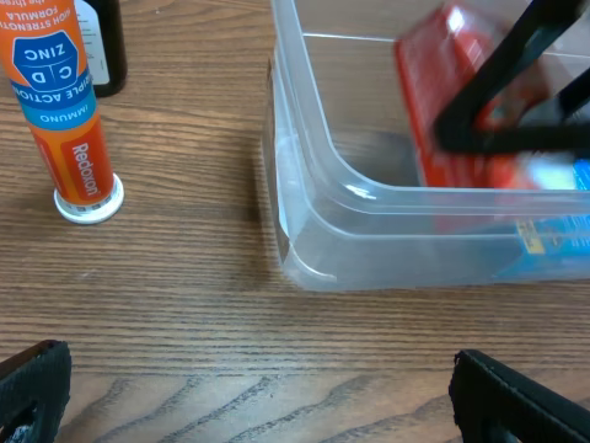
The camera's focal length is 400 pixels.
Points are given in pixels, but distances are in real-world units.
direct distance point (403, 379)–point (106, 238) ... 162mm.
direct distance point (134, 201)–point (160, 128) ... 55mm.
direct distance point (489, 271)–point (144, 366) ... 174mm.
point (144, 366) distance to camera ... 170mm.
